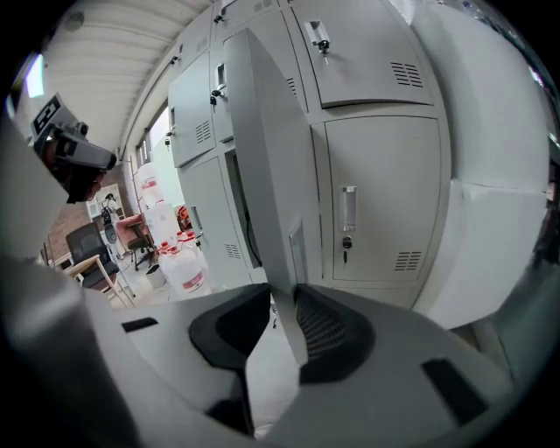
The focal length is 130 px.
the spot at pixel <356, 128> z distance from camera - 221 mm.
true distance the spot at pixel <356, 128> to the door at <268, 174> - 269 mm.
Distance (the spot at pixel <366, 250>, the spot at pixel <381, 153>) - 231 mm.
distant one of the spot at pixel <213, 262>, the spot at pixel <403, 220> - The spot at pixel <213, 262>.
distance from the spot at pixel <213, 262> to the spot at pixel <344, 207> - 609 mm.
